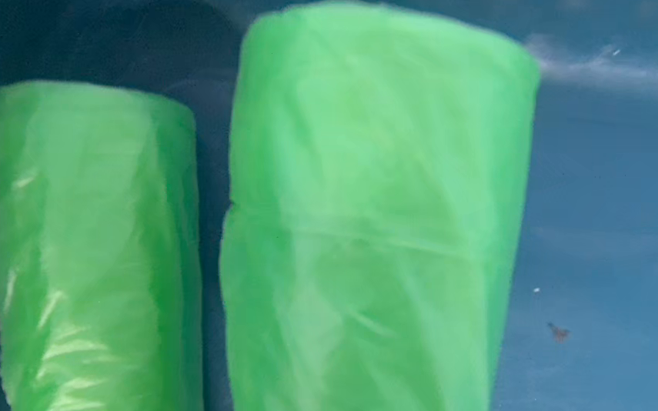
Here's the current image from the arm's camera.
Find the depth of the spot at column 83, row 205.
10.8 centimeters.

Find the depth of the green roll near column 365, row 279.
6.8 centimeters.

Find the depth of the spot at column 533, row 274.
15.1 centimeters.

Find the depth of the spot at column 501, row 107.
7.4 centimeters.

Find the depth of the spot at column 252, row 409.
7.2 centimeters.

